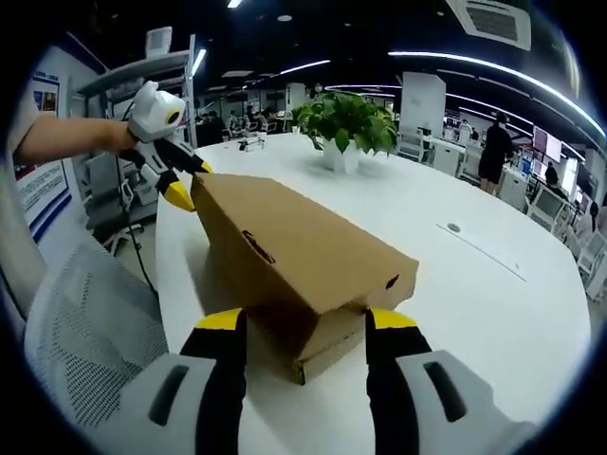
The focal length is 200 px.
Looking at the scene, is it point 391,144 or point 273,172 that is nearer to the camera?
point 391,144

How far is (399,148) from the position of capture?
2953mm

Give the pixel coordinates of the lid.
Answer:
(303, 242)

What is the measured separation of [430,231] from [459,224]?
13.5 cm

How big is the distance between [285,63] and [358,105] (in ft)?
19.100

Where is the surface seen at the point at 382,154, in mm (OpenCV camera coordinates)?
(451, -400, 1042)

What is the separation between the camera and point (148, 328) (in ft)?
0.592

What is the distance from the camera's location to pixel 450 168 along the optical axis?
2268 mm

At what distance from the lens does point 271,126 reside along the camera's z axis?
17.128 feet

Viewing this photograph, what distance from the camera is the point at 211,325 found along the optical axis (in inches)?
3.22

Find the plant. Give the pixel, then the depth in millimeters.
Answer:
(346, 119), 570 millimeters

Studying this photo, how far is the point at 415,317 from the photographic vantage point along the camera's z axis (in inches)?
8.61

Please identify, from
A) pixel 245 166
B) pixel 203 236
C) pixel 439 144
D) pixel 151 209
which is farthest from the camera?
pixel 439 144

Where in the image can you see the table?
(492, 294)

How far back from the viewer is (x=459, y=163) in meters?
2.162

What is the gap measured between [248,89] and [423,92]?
211.35 inches

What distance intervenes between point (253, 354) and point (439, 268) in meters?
0.323

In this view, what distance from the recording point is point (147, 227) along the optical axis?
174.9 centimetres

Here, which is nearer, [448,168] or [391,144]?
[391,144]

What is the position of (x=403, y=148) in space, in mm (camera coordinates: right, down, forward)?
(1666, -1277, 2894)
